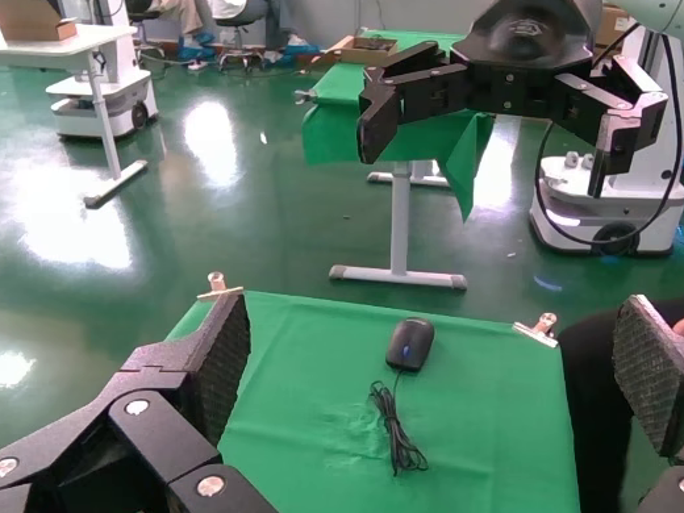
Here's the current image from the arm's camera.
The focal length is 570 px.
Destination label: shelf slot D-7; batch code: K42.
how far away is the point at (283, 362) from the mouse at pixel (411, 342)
0.18 m
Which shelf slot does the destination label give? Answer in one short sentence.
The label gives shelf slot D-7.
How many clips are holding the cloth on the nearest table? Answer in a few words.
Two clips.
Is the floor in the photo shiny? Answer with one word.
Yes
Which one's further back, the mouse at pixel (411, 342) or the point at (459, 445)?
the mouse at pixel (411, 342)
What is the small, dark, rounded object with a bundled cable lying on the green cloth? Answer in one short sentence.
It is a black wired computer mouse.
